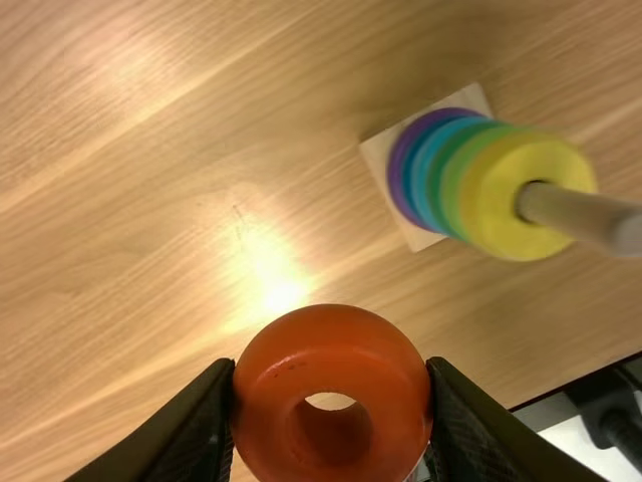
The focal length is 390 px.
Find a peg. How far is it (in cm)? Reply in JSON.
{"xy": [577, 213], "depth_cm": 11.3}
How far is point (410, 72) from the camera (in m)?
0.261
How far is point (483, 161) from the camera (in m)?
0.149
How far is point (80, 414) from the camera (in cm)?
33.2
